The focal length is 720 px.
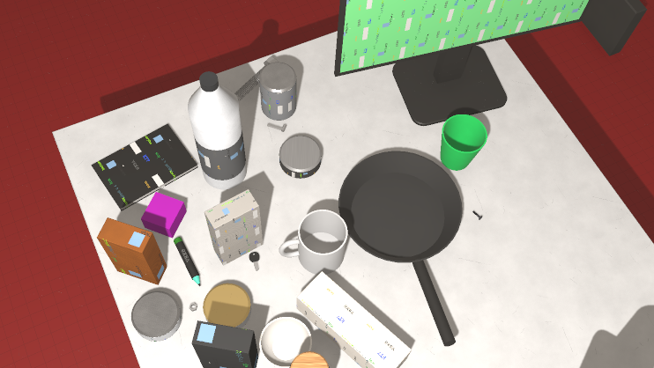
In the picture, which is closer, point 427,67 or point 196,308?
point 196,308

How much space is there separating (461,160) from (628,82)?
1272mm

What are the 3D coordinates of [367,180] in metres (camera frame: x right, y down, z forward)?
(0.083, -0.006, 1.457)

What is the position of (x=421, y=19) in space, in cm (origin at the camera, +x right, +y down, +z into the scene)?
(17.5, -30.3, 133.2)

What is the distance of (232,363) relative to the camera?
1.20 m

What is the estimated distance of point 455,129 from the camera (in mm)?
1465

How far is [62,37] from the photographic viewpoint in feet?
7.88

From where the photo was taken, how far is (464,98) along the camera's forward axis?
155.3 centimetres

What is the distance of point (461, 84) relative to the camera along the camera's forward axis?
5.151ft

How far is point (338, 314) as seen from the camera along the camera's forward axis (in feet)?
4.13

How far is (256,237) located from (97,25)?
1.41m

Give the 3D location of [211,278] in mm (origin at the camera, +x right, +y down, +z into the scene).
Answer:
(-216, 177, 1352)

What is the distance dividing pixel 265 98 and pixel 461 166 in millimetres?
419

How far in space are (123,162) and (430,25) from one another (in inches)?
25.85

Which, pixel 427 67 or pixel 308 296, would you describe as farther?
pixel 427 67

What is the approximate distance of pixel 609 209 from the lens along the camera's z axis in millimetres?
1453

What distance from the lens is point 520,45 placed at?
97.11 inches

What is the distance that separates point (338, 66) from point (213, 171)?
1.016ft

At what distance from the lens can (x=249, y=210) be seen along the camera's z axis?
1.23 metres

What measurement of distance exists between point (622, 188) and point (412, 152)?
1.04 meters
